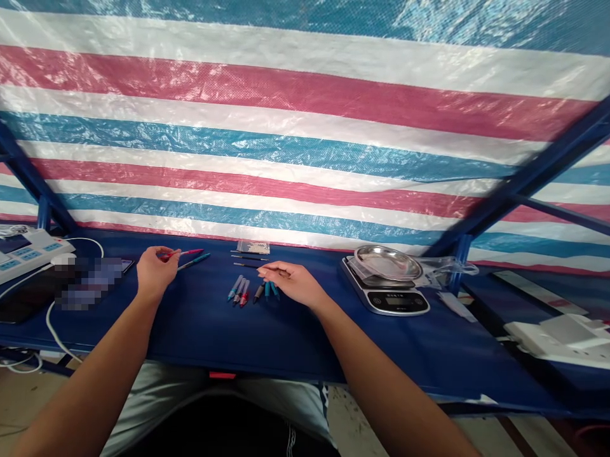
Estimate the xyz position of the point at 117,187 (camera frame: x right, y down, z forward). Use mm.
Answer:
(-524, -157, 446)

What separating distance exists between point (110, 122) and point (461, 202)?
2.819ft

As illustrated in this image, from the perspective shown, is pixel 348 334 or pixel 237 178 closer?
pixel 348 334

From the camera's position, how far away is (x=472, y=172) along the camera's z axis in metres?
0.527

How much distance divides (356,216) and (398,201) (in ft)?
0.351

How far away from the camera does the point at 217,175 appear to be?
19.41 inches

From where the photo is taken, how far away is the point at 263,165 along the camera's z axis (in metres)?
0.490

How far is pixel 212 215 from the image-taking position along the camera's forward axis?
56.2 cm

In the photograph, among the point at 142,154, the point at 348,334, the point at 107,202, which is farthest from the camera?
the point at 107,202

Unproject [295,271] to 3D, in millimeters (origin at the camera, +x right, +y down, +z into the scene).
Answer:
(-21, 114, 409)

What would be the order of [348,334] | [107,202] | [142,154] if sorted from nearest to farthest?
[348,334]
[142,154]
[107,202]

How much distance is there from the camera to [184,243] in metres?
0.555

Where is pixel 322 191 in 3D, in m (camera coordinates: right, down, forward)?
(0.041, -0.125, 0.540)

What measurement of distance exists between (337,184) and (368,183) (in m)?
0.066

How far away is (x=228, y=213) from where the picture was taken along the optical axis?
1.859ft

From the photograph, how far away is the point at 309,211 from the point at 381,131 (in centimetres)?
28.3

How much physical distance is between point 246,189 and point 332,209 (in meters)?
0.259

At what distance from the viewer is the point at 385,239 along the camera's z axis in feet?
2.160

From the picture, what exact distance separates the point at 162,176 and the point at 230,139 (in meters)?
0.232

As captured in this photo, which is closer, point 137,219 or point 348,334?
point 348,334

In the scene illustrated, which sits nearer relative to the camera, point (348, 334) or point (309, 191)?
point (348, 334)

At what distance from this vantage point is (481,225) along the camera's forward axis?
628 mm

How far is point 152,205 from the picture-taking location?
515 mm
